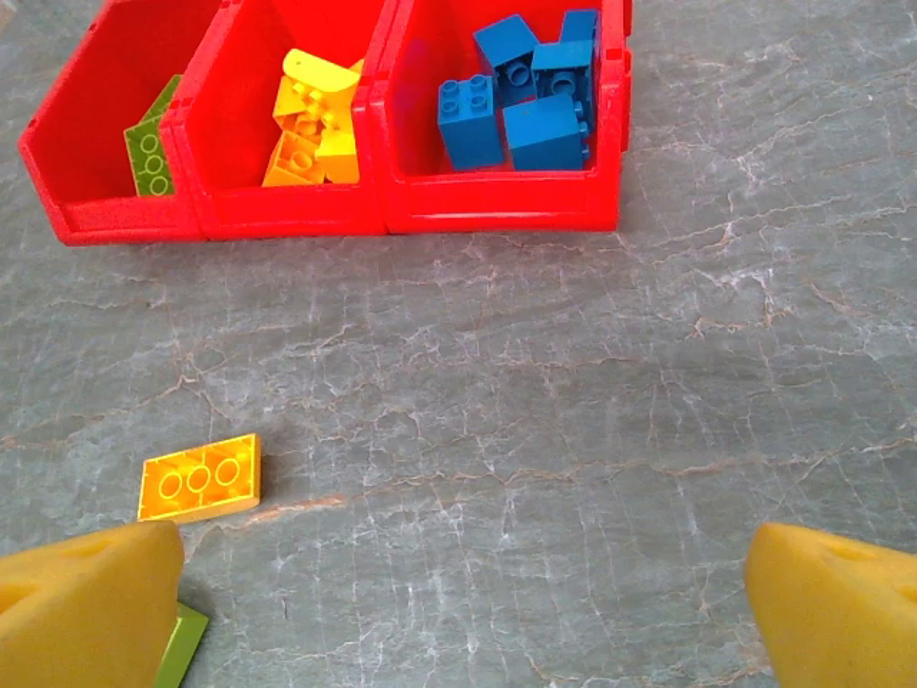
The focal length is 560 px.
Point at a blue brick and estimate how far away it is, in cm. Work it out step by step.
Location: (469, 128)
Edges: (439, 127), (495, 118)
Span in pixels = sqrt((495 - 439)**2 + (127 - 118)**2) = 57 px
Real span ~ 3.2 cm
Depth = focal length * real span / span in pixels = 560 * 3.2 / 57 = 31.4 cm
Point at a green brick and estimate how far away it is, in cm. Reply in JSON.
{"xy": [192, 622], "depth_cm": 25.3}
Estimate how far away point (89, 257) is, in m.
0.404
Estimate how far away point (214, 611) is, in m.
0.265
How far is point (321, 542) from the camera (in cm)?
26.7
